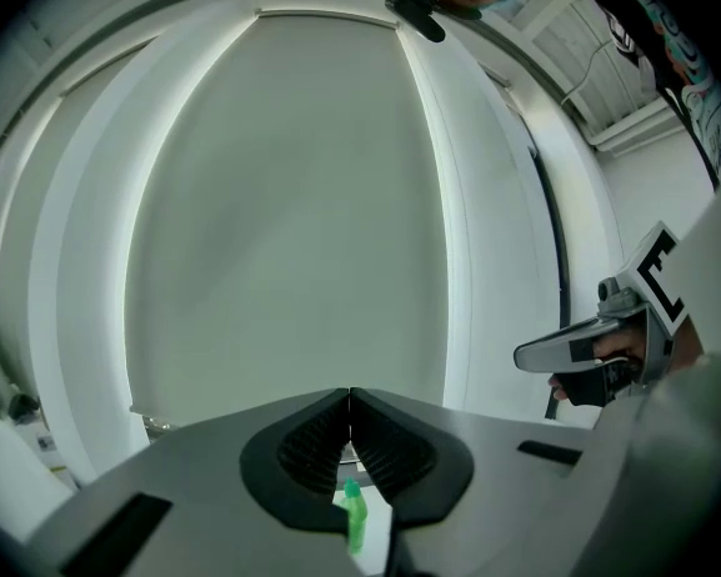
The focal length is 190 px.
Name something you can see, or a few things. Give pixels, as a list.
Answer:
- green bottle [354,517]

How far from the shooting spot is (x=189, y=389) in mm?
302

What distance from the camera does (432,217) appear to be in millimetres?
445

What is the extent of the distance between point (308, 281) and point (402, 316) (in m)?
0.219

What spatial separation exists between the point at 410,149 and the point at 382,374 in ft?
1.916

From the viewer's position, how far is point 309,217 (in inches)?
15.15

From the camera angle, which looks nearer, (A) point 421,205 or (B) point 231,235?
(B) point 231,235

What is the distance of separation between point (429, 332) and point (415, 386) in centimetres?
13.3

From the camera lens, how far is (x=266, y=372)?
13.62 inches

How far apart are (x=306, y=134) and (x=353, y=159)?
0.140 m

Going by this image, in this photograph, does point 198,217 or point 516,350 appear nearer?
point 516,350

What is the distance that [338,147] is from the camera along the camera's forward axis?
16.14 inches

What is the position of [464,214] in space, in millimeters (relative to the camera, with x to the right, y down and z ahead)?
(248, -180, 411)

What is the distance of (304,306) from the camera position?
1.218 feet

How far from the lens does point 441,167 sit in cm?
45.5

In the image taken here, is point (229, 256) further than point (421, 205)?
No

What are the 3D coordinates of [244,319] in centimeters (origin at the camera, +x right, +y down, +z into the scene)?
(-23.8, 6.1, 34.4)

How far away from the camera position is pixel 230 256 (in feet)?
1.134
